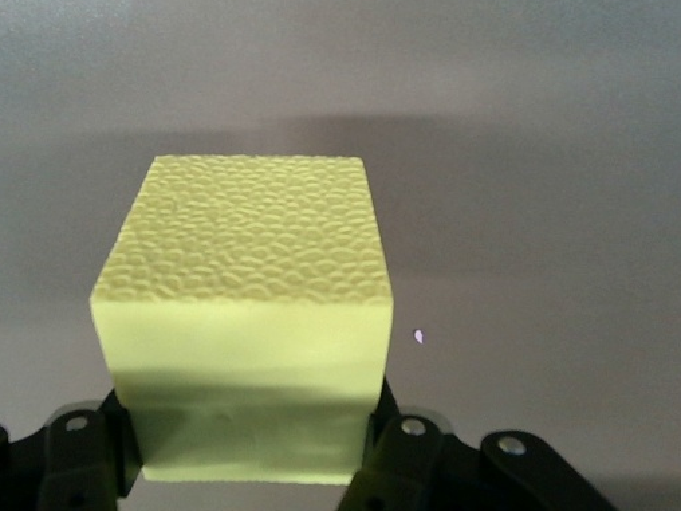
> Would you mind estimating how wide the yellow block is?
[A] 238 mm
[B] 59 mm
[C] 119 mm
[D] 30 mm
B
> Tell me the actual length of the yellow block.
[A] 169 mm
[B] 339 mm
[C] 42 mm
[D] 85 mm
D
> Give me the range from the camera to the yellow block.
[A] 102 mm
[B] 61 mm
A
